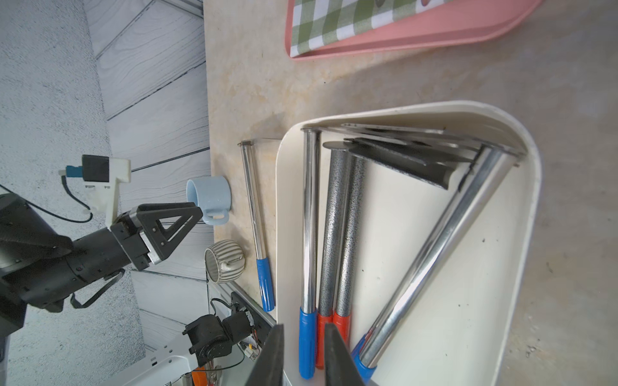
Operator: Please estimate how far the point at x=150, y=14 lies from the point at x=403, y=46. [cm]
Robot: 63.3 cm.
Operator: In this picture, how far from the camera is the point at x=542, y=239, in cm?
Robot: 17.7 cm.
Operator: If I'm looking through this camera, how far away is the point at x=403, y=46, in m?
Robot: 0.230 m.
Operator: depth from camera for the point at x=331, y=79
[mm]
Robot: 315 mm.
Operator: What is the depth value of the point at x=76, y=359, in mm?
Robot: 578 mm.
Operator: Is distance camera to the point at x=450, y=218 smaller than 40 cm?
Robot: Yes.
